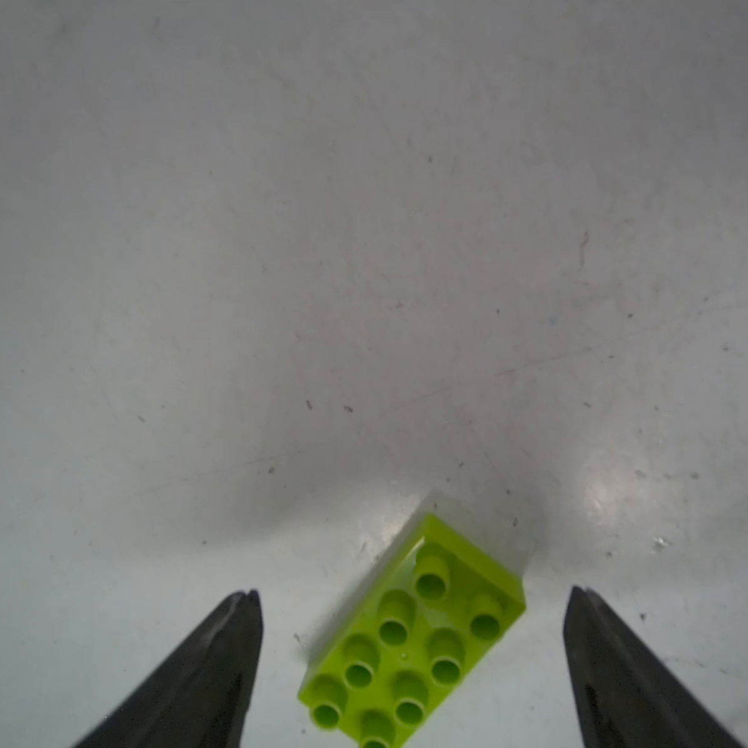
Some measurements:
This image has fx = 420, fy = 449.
Which way is the little lime green plastic brick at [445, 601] from the fingertips, left or right, and how far? I need it in m. Return JSON. Use signs: + is right.
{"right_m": 0.006}

How far forward, along the gripper's axis, is the little lime green plastic brick from the tips of the jaws? I need it in m. Return JSON.
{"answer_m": 0.008}

